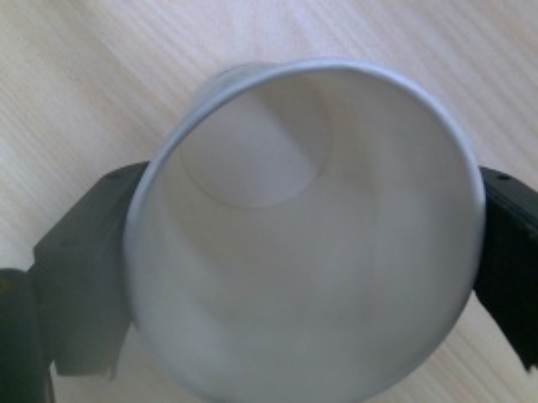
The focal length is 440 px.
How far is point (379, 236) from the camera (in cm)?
11.0
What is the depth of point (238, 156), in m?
0.165
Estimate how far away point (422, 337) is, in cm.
8.6
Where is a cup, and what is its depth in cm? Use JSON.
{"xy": [303, 236], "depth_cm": 13.8}
